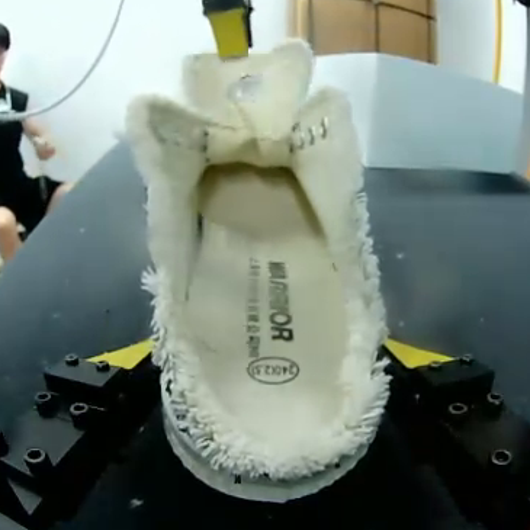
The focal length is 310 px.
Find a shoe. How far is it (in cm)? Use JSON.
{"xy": [263, 279], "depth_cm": 13.2}
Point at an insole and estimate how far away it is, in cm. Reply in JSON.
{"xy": [266, 312], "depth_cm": 11.9}
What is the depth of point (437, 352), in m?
0.125
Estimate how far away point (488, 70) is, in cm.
103.4
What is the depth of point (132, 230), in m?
0.222
